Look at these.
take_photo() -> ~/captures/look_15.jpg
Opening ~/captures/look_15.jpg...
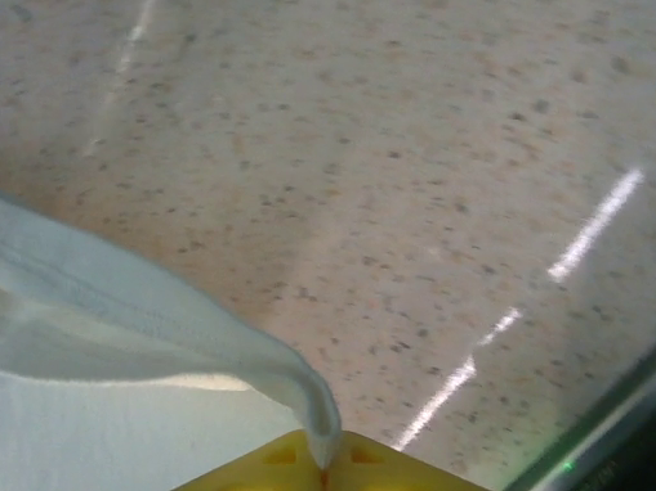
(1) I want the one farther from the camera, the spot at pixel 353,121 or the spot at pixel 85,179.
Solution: The spot at pixel 85,179.
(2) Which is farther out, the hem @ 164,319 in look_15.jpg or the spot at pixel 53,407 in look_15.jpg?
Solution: The spot at pixel 53,407 in look_15.jpg.
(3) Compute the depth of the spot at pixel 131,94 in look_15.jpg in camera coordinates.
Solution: 18.2 cm.
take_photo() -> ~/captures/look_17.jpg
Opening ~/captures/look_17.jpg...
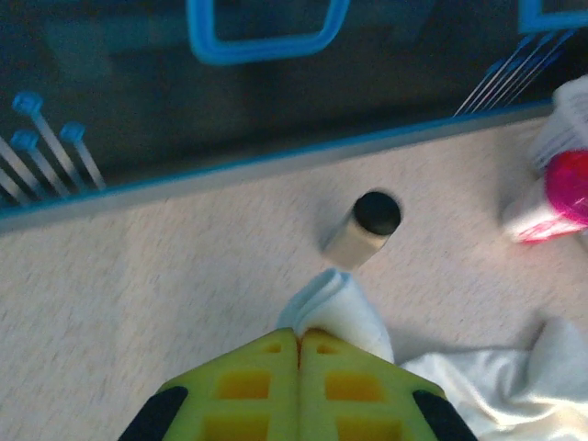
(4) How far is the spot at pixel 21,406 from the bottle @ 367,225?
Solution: 32.6 cm.
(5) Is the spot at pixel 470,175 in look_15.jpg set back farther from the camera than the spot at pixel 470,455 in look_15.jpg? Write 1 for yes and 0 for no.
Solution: 0
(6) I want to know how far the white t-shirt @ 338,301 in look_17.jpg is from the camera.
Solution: 9.0 cm.
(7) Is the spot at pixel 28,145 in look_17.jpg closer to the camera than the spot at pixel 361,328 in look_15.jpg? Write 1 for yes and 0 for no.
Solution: 0
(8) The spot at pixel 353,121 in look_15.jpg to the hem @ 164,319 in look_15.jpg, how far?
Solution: 10.0 cm.
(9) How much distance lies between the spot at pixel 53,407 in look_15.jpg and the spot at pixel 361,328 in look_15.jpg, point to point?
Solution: 15.1 cm.
